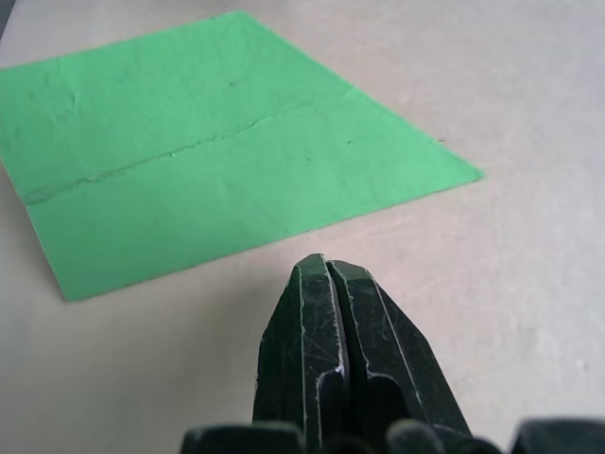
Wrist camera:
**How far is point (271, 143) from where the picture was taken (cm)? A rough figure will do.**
14

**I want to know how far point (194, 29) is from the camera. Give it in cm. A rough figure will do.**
16

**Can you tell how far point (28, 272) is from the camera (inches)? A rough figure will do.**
5

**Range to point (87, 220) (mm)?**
122

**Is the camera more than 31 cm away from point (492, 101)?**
No.

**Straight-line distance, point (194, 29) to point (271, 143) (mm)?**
74

